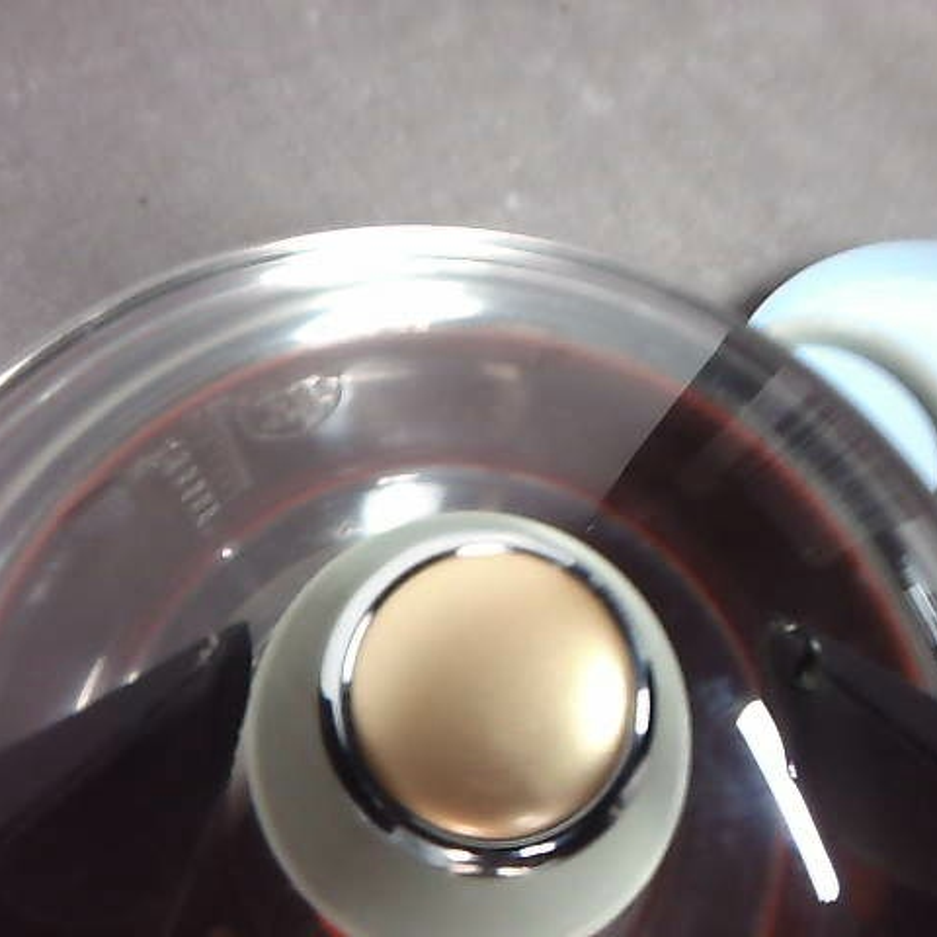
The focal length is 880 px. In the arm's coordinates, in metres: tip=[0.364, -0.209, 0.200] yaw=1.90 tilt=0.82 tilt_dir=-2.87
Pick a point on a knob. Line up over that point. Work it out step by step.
Knob: pixel (490, 705)
Going straight down, the gripper lands at: (507, 648)
Offset right in the picture: about -0.003 m
Offset up in the picture: about -0.009 m
Picture right, in the arm's axes = (cos(yaw), sin(yaw)) = (cos(1.90), sin(1.90)) = (-0.323, 0.946)
Picture up, in the arm's axes = (-sin(yaw), cos(yaw)) = (-0.946, -0.323)
Move = offset right * picture right + offset up * picture up = -0.003 * (-0.323, 0.946) + (-0.009) * (-0.946, -0.323) = (0.009, 0.000) m
New position = tip + move = (0.364, -0.209) + (0.009, 0.000) = (0.373, -0.209) m
Length of the move = sqrt(0.009^2 + 0.000^2) = 0.009 m
Already lined up (within 0.02 m)? 0.009 < 0.02, so yes
